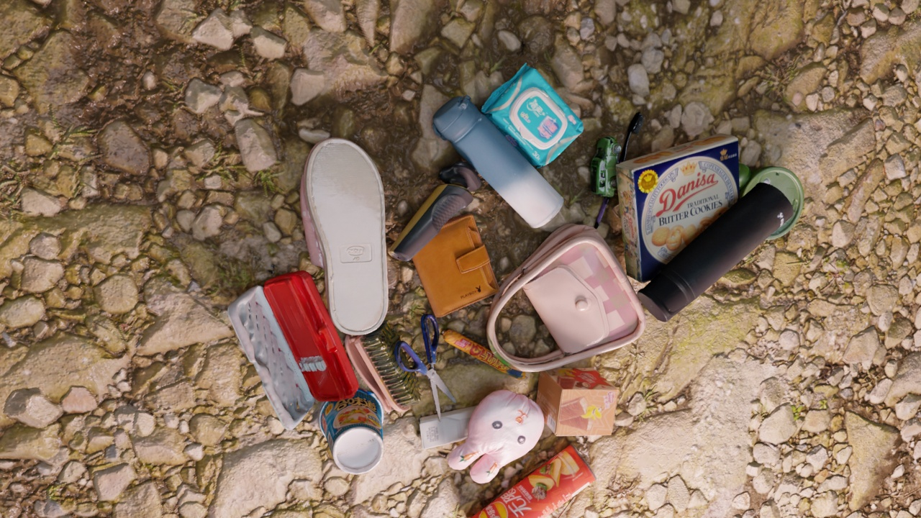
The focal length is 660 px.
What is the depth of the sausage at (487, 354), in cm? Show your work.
Edge pixels: (442, 332), (523, 375)
Actual size parallel to the image plane ≈ 14.2 cm
Size in the image = √((523 - 442)² + (375 - 332)²) = 92 px
Depth = focal length × actual size / size in the image = 660 × 14.2 / 92 = 101.9 cm
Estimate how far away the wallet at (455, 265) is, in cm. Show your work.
Edge pixels: (446, 223), (477, 301)
Actual size parallel to the image plane ≈ 12.5 cm
Size in the image = √((477 - 446)² + (301 - 223)²) = 84 px
Depth = focal length × actual size / size in the image = 660 × 12.5 / 84 = 98.2 cm
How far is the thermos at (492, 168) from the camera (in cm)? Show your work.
Edge pixels: (443, 104), (555, 216)
Actual size parallel to the image plane ≈ 22.6 cm
Size in the image = √((555 - 443)² + (216 - 104)²) = 158 px
Depth = focal length × actual size / size in the image = 660 × 22.6 / 158 = 94.4 cm
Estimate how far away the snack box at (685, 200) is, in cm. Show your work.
Edge pixels: (649, 153), (649, 281)
Actual size parallel to the image plane ≈ 19.0 cm
Size in the image = 281 - 153 = 128 px
Depth = focal length × actual size / size in the image = 660 × 19.0 / 128 = 98.0 cm
